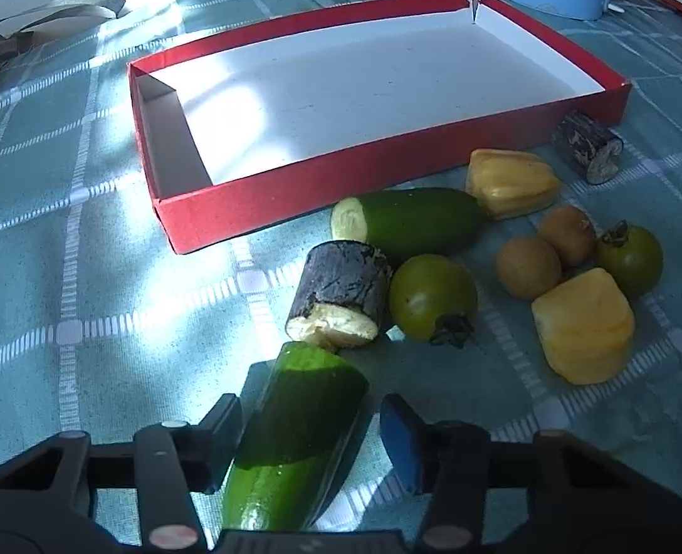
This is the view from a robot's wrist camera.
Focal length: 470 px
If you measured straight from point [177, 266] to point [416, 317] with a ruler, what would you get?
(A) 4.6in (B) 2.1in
A
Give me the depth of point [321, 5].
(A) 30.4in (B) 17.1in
B
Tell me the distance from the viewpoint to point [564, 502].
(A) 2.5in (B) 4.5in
A
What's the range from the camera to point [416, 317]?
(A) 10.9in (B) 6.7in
B
